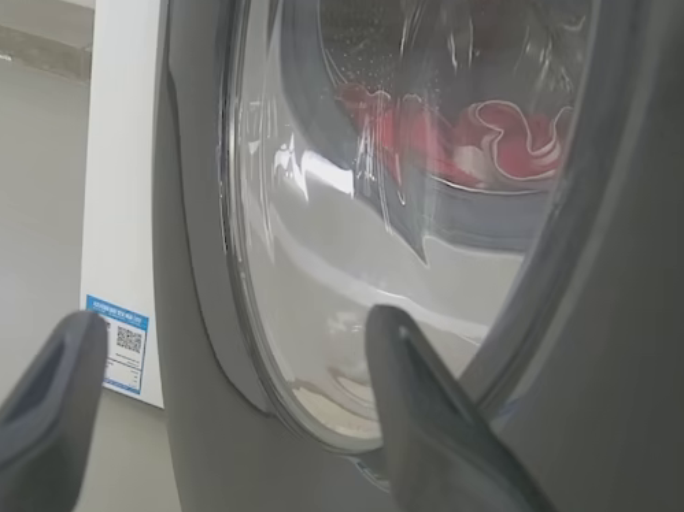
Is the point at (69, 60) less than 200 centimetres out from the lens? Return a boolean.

True

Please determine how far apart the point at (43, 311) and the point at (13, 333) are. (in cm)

4.8 centimetres

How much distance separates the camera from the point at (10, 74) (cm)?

126.5 centimetres

